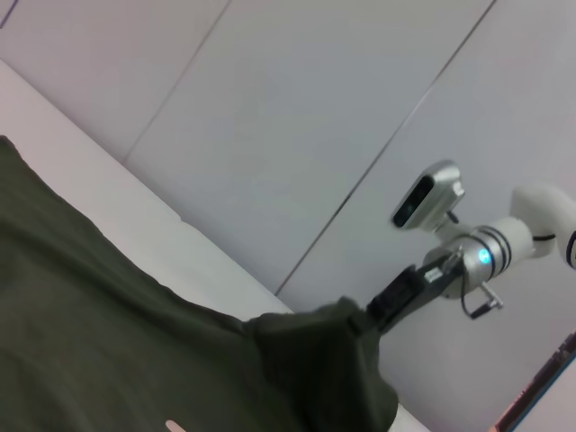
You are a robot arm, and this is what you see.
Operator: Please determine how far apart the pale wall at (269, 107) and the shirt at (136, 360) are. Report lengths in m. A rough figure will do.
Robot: 0.58
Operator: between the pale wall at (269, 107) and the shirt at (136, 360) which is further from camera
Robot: pale wall
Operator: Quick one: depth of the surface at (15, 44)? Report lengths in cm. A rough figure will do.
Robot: 108
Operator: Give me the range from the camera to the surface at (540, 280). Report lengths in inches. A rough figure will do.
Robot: 31
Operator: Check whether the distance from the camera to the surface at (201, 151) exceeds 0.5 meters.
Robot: yes
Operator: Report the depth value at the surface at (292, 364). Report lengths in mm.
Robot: 546
